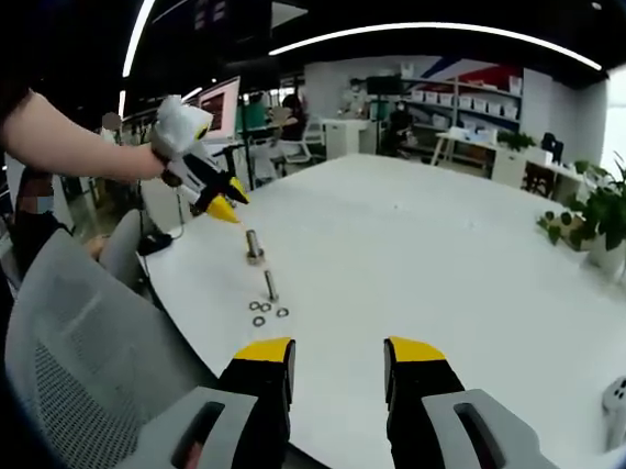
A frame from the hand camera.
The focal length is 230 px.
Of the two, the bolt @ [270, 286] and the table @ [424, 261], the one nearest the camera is the bolt.
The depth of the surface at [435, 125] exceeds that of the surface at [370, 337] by 385.9 cm.
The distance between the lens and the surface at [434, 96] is 386.4 cm.
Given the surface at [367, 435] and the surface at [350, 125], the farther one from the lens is the surface at [350, 125].
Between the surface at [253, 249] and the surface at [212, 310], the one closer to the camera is the surface at [212, 310].
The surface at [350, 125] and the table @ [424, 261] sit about 335.0 cm from each other.
